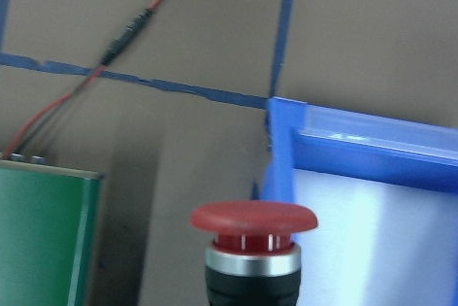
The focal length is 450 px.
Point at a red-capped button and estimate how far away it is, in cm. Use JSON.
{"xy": [253, 227], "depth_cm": 13.8}
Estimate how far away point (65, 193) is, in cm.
31.6
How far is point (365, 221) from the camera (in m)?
0.385
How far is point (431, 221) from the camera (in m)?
0.389
